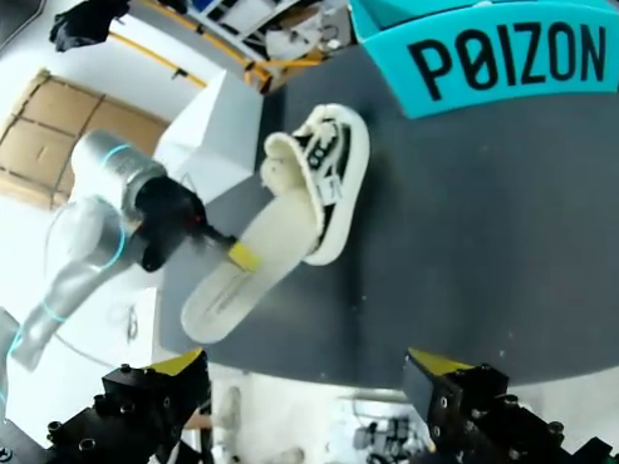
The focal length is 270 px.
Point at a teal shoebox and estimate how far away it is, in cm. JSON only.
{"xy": [452, 62], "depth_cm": 21.7}
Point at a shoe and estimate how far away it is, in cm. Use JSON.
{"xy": [322, 159], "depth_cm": 32.1}
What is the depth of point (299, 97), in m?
0.532
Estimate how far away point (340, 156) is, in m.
0.340
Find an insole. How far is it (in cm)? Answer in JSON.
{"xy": [283, 235], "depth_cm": 31.9}
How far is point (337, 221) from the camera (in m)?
0.340
